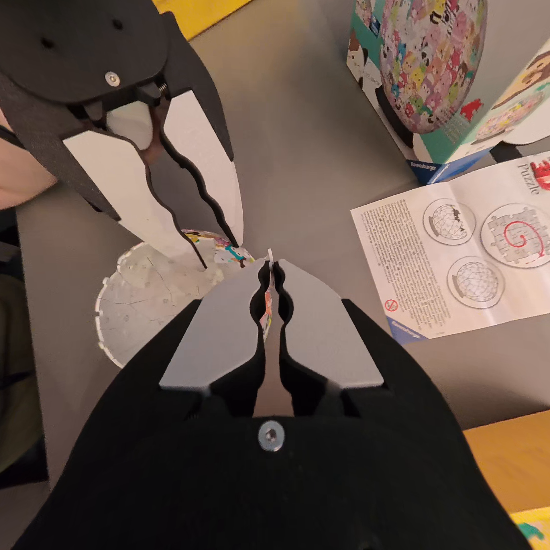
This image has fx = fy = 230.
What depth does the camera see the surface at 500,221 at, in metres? Approx. 0.23 metres.
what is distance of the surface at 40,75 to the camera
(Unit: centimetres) Approx. 10 centimetres.
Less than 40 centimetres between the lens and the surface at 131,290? Yes.
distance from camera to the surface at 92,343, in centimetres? Approx. 28 centimetres.
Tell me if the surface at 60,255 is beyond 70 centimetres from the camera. No.
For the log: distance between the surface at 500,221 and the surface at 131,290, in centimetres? Approx. 35 centimetres.
